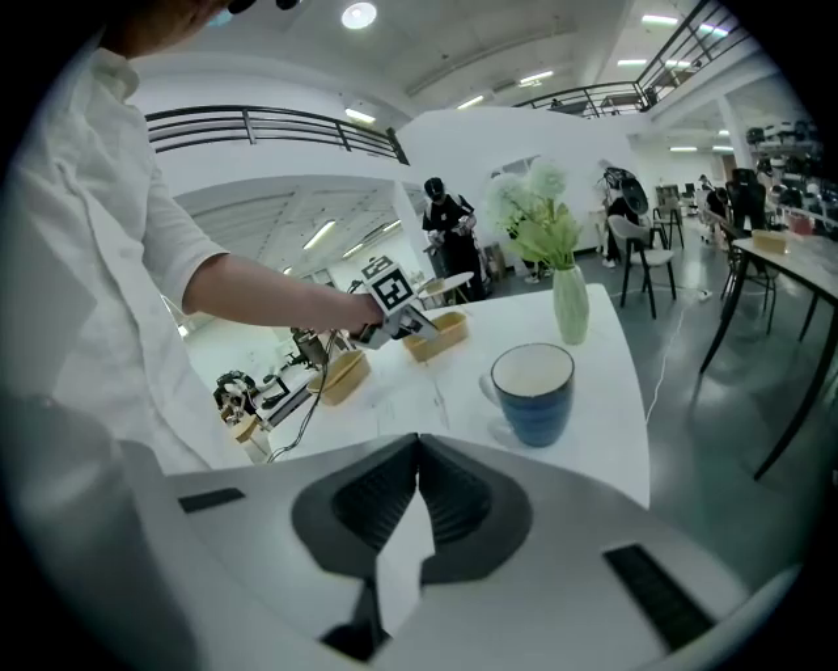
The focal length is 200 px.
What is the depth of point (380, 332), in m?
0.358
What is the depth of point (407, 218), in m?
3.311
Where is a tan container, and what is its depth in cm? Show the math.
Location: (455, 332)
Opposite edges: (410, 351), (465, 320)
Size in pixels = sqrt((465 - 410)^2 + (351 - 320)^2) = 63 px
Physical size: about 14.7 cm
Distance = focal length * physical size / size in pixels = 200 * 14.7 / 63 = 46.7 cm
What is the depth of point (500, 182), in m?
0.215
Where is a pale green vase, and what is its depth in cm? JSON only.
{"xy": [571, 306], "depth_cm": 25.6}
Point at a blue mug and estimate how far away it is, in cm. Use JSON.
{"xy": [528, 383], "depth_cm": 15.4}
